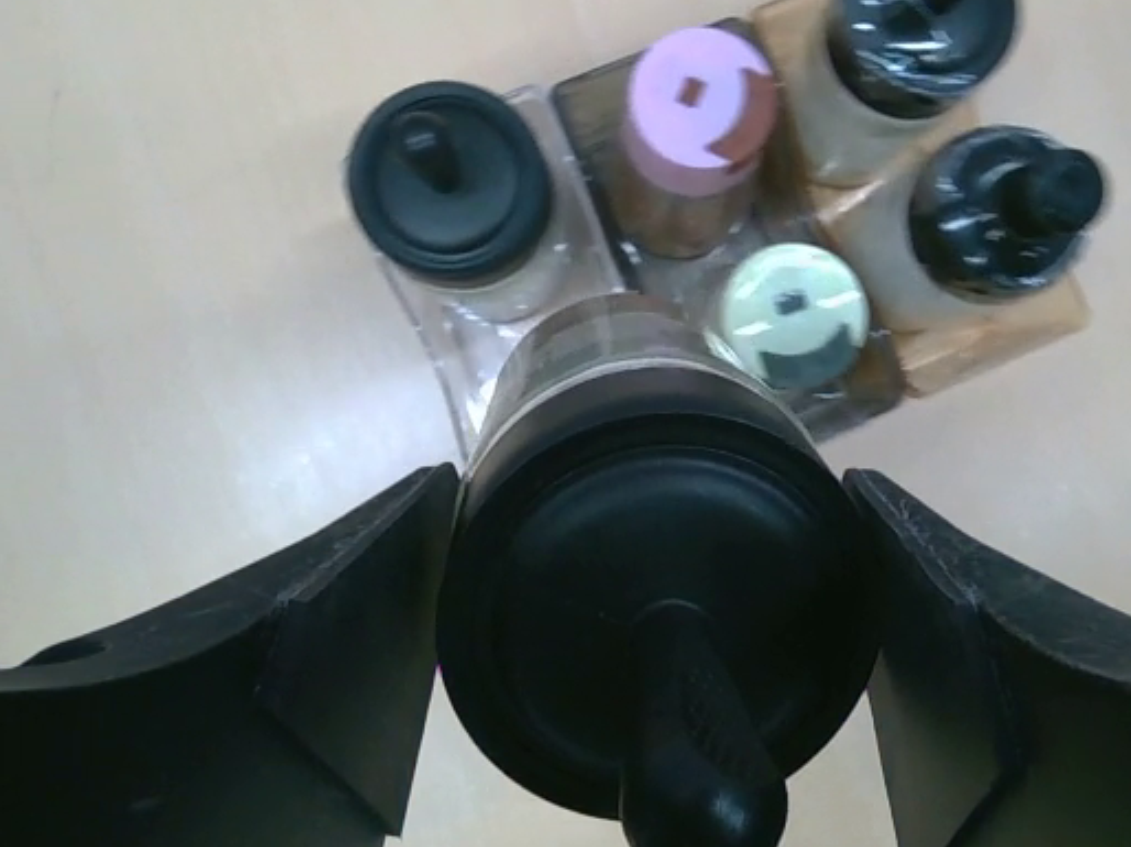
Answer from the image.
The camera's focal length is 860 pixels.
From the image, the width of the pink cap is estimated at 4.6 cm.
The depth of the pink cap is 27.2 cm.
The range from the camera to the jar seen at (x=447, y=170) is 25.0 cm.
